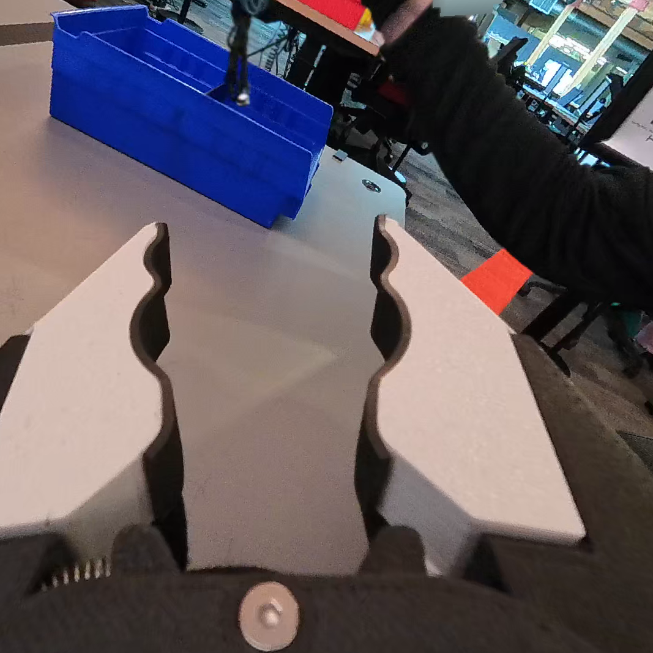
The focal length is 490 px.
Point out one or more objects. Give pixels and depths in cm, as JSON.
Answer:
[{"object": "blue bin", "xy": [187, 119], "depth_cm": 45.7}, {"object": "black sleeve", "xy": [575, 195], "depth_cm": 47.7}]

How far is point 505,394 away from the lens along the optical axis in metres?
0.084

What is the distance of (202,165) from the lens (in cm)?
49.0

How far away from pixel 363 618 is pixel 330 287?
0.460m

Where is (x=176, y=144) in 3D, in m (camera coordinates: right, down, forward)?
(-0.157, -0.190, 0.477)

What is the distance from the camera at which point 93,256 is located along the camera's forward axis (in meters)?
0.364

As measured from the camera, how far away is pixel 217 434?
0.314 metres

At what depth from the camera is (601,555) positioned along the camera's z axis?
0.065 meters

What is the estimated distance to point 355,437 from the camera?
37.6 cm

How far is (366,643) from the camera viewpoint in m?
0.051

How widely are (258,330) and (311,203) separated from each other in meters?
0.284

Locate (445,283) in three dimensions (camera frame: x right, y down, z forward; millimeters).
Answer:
(24, -10, 108)

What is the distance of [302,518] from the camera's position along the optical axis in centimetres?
30.6
